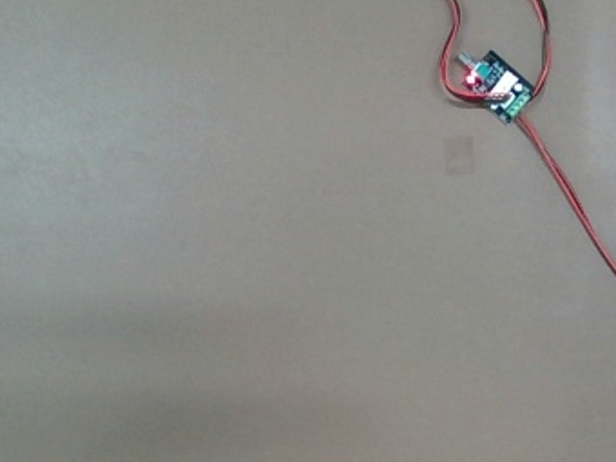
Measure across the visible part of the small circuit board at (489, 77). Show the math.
True span ≈ 6.3 cm
Edges: (463, 54), (522, 107)
Apparent span = √((522 − 463)² + (107 − 54)²) = 79 px
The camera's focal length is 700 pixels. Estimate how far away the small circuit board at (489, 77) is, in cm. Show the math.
Distance from the camera = focal length × true span ÷ apparent span = 700 × 6.3 ÷ 79 = 55.8 cm
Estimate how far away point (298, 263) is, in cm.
57.3
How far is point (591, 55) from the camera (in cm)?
55.3
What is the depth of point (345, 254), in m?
0.572
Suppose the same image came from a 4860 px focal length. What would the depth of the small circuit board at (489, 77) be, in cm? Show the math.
Distance from the camera = focal length × true span ÷ apparent span = 4860 × 6.3 ÷ 79 = 387.6 cm
